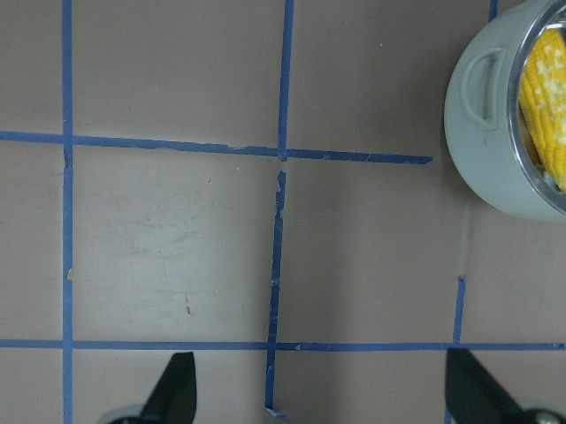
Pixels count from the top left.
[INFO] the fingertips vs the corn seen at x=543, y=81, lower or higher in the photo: Lower.
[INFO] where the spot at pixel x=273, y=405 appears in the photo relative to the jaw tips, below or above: Below.
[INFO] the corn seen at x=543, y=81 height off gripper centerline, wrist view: Up 16 centimetres.
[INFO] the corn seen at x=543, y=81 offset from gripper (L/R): Right 24 centimetres.
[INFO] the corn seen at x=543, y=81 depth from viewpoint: 41 centimetres.
